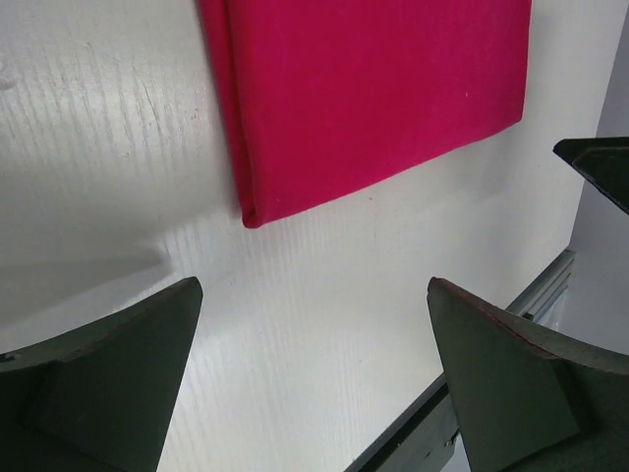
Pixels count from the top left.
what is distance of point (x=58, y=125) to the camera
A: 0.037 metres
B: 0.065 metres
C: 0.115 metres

C

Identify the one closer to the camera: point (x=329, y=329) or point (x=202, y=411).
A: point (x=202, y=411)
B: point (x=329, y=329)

A

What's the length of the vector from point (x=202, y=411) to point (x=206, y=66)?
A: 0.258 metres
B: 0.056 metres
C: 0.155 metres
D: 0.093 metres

C

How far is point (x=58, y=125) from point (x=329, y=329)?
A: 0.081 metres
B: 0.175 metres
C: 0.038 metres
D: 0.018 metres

B

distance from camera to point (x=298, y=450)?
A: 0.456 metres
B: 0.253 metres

B

